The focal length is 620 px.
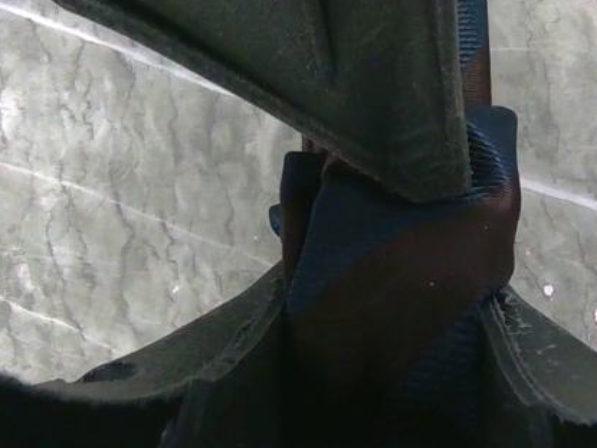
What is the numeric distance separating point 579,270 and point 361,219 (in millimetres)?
66

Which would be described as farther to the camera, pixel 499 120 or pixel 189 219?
pixel 189 219

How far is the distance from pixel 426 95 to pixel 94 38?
12.4 centimetres

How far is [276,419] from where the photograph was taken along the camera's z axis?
10.5 centimetres

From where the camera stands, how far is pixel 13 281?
0.184m

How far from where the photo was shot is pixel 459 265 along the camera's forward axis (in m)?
0.108

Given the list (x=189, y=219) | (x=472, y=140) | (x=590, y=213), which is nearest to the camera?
(x=472, y=140)

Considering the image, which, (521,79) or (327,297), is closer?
(327,297)

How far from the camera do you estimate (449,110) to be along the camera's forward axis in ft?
0.341

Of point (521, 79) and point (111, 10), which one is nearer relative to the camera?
point (111, 10)

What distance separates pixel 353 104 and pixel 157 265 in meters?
0.087

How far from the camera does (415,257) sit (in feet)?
0.353

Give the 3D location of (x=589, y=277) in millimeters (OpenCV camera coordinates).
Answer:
(70, 13, 141)

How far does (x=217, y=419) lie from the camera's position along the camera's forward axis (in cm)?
7.6

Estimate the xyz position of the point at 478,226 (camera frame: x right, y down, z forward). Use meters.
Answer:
(0.033, 0.001, 0.110)

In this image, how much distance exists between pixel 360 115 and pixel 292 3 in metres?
0.022

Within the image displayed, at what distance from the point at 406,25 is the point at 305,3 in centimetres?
1.6

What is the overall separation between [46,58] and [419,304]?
14.1 cm

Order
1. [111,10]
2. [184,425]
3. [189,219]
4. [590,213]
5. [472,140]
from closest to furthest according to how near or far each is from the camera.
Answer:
[184,425], [111,10], [472,140], [590,213], [189,219]

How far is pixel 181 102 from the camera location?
0.179 m

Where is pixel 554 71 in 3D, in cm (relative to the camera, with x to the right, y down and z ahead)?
(6.7, -4.0, 15.1)

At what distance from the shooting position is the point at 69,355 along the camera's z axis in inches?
6.93

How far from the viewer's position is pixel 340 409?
0.111 meters
